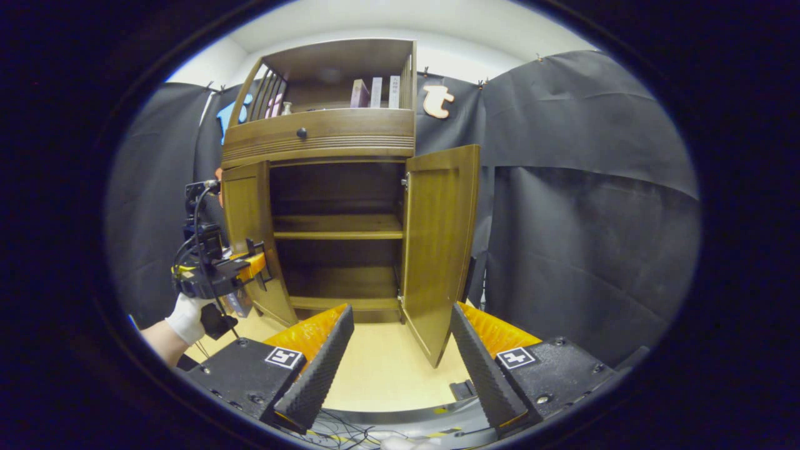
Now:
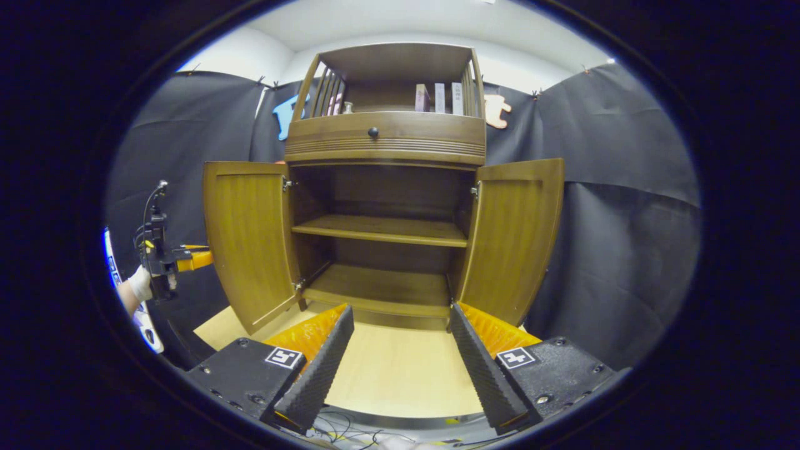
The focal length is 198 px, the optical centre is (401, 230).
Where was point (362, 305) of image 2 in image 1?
[314, 304]
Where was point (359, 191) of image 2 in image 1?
[299, 191]
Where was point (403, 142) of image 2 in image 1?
[332, 140]
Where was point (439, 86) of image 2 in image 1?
[376, 80]
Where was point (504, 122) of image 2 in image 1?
[445, 112]
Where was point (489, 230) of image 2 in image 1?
[419, 220]
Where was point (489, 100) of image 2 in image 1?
[431, 92]
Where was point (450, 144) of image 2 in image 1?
[379, 138]
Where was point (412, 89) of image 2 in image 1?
[350, 85]
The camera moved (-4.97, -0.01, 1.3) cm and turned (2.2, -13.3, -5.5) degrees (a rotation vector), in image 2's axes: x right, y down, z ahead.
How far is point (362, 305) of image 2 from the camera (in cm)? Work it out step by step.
Same point in image 1: (314, 304)
Lens distortion: too large to triangulate
Depth ≈ 61.2 cm
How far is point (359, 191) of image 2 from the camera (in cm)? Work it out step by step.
Same point in image 1: (299, 191)
Lens distortion: too large to triangulate
Depth ≈ 83.7 cm
